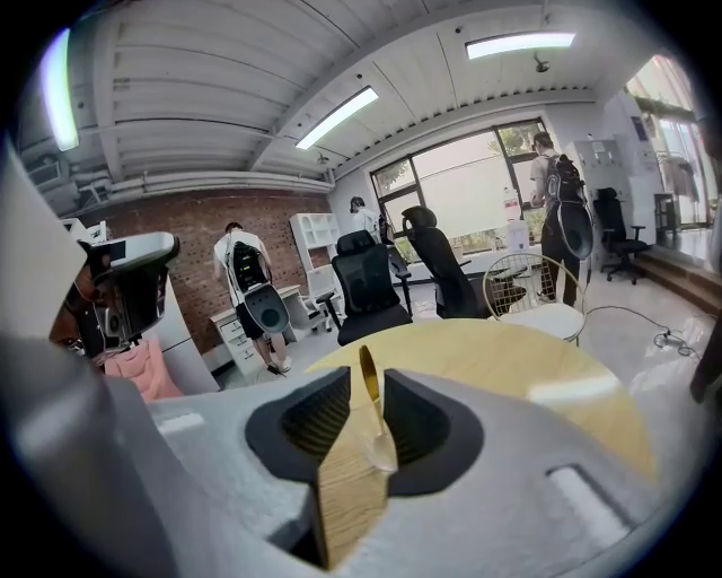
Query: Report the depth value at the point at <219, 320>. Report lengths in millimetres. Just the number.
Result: 1600
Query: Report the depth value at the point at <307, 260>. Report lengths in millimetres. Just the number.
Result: 3192
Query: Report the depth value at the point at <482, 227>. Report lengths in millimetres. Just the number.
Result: 2753
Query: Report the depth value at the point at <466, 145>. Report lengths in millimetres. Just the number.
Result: 2349
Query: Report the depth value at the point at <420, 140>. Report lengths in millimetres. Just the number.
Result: 2581
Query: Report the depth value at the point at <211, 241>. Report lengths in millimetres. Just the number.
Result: 1982
